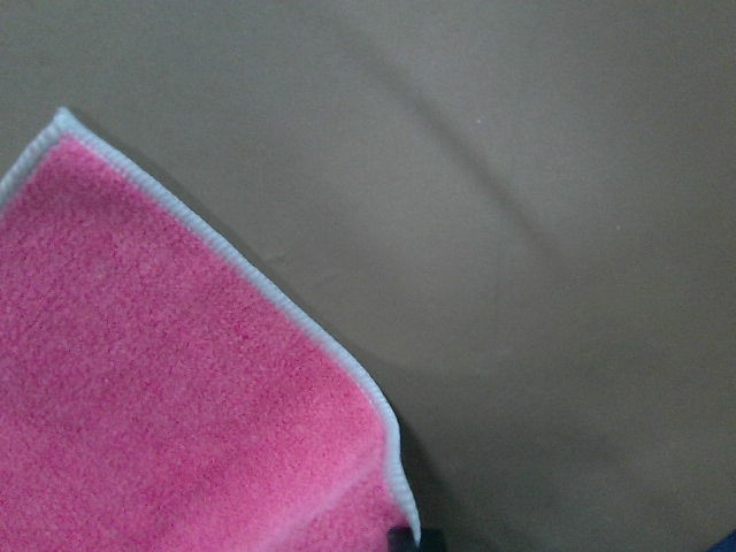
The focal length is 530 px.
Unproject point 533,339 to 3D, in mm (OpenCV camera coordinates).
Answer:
(65, 26, 212)

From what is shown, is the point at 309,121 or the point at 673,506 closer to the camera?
the point at 309,121

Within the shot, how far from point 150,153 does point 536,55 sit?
141 millimetres

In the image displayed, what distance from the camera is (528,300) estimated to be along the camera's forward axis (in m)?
0.208

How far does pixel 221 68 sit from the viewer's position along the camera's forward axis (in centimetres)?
18.4

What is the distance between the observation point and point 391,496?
0.611 ft

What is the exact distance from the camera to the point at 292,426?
0.211m

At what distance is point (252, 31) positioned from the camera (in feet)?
0.595

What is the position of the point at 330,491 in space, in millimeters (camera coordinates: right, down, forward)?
(-15, 82, 200)

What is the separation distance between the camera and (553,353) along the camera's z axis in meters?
0.214

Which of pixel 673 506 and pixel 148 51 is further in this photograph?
pixel 673 506

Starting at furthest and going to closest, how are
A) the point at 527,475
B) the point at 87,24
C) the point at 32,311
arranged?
the point at 527,475 > the point at 32,311 > the point at 87,24

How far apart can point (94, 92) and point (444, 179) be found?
127mm

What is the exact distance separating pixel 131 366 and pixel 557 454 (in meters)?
0.177

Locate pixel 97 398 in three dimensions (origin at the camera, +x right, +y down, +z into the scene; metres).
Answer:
(-0.106, 0.049, 0.208)

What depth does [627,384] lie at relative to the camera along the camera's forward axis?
0.714 ft

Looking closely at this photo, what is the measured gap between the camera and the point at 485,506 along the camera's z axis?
0.230 m

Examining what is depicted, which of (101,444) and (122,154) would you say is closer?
(122,154)

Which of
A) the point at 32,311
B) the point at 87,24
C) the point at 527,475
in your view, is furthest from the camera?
the point at 527,475

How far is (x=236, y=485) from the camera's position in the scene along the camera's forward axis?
213mm

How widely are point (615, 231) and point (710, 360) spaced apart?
69 millimetres

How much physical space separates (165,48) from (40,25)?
0.137 ft

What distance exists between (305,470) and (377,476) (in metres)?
0.033
